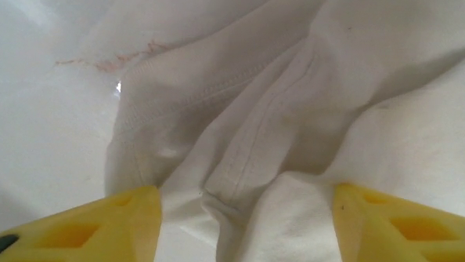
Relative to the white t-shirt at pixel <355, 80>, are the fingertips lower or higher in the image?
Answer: Lower.
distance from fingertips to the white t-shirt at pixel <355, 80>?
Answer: Roughly 5.5 cm.
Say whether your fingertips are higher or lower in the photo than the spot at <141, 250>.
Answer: Higher.
